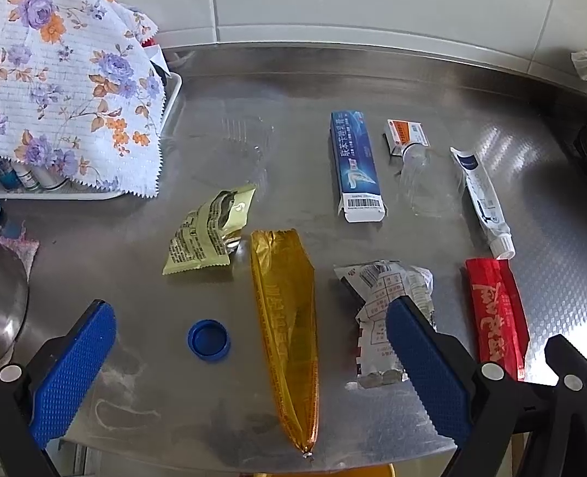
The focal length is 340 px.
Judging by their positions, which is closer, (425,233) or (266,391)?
(266,391)

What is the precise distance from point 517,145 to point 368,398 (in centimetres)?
43.7

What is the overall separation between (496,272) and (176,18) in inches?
20.82

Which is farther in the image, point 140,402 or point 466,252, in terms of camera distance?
point 466,252

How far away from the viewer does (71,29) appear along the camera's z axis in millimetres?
255

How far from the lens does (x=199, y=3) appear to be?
14.99 inches

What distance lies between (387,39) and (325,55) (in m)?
0.107

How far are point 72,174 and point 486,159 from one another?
509 millimetres

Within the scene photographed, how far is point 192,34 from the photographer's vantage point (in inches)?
16.65

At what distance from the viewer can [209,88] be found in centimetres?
45.3

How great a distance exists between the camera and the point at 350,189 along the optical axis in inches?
12.53

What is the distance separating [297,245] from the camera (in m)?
0.296

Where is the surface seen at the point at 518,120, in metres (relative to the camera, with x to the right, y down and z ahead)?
(0.404, -0.191, 0.467)

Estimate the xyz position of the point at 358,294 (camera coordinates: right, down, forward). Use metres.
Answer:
(0.053, 0.046, 0.265)

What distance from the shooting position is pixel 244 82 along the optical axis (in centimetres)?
46.4

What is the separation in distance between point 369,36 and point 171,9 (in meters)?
0.305

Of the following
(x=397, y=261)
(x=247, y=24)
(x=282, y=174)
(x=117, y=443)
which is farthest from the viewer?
(x=247, y=24)

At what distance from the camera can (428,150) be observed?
1.271 ft

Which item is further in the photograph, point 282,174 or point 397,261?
point 282,174

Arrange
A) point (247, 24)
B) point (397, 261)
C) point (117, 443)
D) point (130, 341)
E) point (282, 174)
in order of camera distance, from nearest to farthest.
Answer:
point (117, 443) < point (130, 341) < point (397, 261) < point (282, 174) < point (247, 24)

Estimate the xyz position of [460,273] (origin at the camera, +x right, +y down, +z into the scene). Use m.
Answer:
(0.166, 0.037, 0.304)

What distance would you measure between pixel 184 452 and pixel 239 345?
0.329 ft

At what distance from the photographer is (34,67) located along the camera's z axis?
0.246 meters
